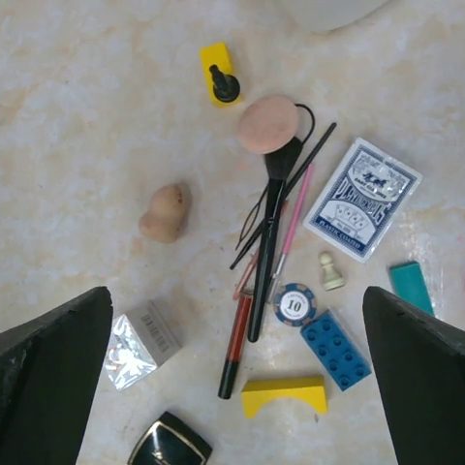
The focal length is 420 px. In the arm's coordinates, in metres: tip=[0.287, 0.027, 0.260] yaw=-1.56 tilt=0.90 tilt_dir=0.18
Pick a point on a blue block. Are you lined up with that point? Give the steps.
Blue block: at (325, 339)
Where the gripper would land, going straight down: (297, 262)
Offset right in the image: about 0.027 m
Offset up in the image: about -0.067 m
Image right, in the arm's axes = (cos(yaw), sin(yaw)) = (cos(-1.56), sin(-1.56)) = (0.011, -1.000)
Image up, in the arm's axes = (-sin(yaw), cos(yaw)) = (1.000, 0.011)
Move = offset right * image right + offset up * image up = 0.027 * (0.011, -1.000) + (-0.067) * (1.000, 0.011) = (-0.067, -0.028) m
Target = tip + move = (0.287, 0.027) + (-0.067, -0.028) = (0.220, -0.001) m
Distance to move = sqrt((-0.067)^2 + (-0.028)^2) = 0.073 m
Lined up (within 0.02 m)? 0.073 >= 0.02, so no
